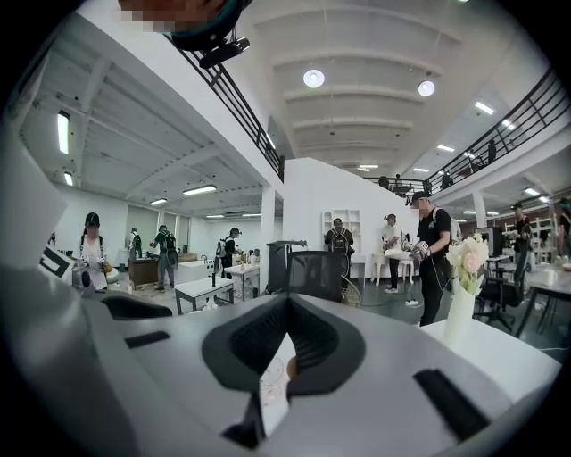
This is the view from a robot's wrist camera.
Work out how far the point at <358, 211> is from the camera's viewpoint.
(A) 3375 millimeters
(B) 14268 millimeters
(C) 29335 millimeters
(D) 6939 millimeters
A
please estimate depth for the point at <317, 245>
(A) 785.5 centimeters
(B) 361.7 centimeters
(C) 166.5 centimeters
B
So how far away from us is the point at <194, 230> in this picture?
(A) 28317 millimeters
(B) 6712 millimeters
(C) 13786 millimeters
B
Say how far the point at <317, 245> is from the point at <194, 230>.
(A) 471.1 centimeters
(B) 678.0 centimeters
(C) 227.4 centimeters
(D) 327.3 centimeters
B
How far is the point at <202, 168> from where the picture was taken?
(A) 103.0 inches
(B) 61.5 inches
A
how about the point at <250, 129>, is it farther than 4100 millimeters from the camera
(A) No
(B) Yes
A
